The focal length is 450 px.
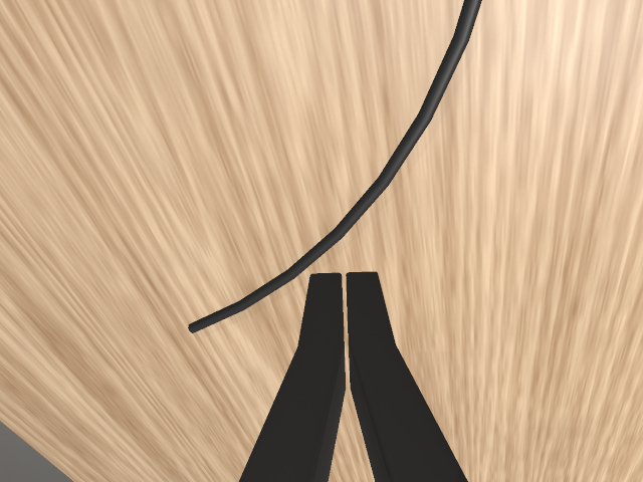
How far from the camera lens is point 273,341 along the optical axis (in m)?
0.217

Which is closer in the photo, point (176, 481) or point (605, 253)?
point (605, 253)

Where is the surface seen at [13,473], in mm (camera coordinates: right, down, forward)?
(-1214, 917, 1790)

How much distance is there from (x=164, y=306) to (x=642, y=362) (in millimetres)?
226

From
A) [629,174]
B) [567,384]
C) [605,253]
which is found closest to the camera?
[629,174]

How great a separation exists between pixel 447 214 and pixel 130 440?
0.793ft

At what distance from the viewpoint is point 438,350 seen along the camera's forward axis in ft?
0.712

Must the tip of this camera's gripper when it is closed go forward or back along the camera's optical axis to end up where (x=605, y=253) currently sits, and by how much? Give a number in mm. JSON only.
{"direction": "forward", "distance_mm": 59}

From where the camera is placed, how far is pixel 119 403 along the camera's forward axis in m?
0.256

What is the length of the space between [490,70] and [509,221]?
58mm

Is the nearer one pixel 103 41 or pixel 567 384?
pixel 103 41

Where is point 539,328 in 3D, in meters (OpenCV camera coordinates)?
(0.098, 0.040, 0.205)

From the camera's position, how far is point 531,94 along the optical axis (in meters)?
0.139

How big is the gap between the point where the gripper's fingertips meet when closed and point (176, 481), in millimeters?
273

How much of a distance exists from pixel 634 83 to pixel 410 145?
68mm

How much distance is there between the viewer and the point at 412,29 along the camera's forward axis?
0.128m

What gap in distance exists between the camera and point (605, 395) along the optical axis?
0.235 m

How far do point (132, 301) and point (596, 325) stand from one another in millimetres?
207

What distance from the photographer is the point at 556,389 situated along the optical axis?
23.3 cm

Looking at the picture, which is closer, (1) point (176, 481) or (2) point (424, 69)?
(2) point (424, 69)

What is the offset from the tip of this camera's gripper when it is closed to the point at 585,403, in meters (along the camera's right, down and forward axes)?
(0.133, 0.071, 0.122)

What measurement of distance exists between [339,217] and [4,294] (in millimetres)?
156

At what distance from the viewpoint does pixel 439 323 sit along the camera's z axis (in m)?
0.205

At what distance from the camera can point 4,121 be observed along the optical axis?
15.0cm

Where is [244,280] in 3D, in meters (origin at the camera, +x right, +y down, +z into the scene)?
(-0.033, 0.017, 0.192)

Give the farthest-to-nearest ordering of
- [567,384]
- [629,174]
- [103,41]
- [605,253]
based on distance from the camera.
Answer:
1. [567,384]
2. [605,253]
3. [629,174]
4. [103,41]

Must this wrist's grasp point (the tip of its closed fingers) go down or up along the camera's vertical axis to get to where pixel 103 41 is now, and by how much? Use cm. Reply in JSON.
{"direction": "up", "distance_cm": 7.3}
